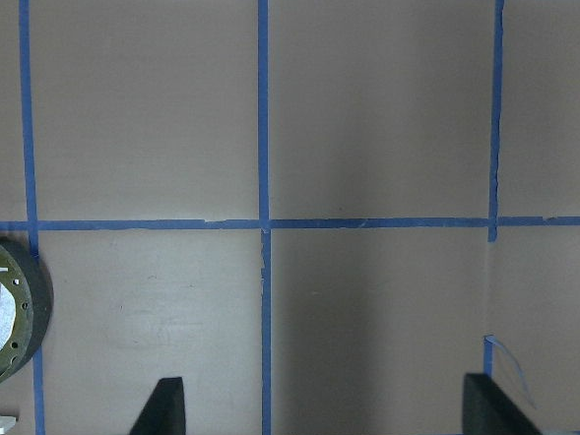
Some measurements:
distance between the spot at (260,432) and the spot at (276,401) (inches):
1.5
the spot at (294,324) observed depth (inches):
19.1
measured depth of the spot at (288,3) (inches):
18.4
